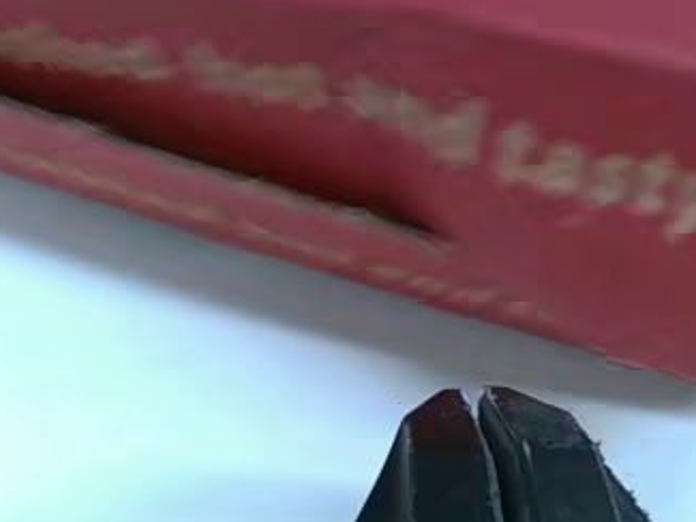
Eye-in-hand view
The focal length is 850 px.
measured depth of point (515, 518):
7 centimeters
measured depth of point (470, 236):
13 centimeters
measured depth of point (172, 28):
11 centimeters
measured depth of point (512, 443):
7 centimeters
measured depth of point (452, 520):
7 centimeters
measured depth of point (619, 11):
9 centimeters
